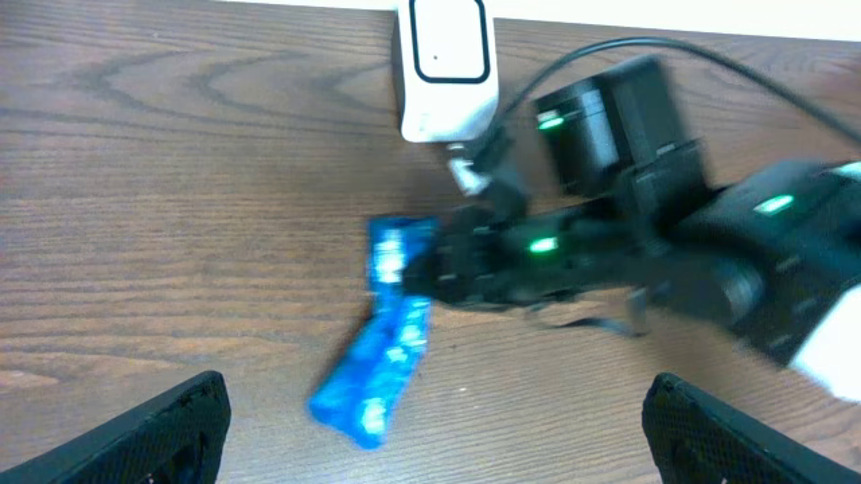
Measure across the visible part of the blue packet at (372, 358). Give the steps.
True size ≈ 18.0 cm
Edges: (347, 435), (420, 219)
Size in the image = √((420 − 347)² + (435 − 219)²) = 228 px
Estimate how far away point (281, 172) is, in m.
0.39
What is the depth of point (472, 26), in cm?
39.2
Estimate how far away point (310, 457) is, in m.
0.33
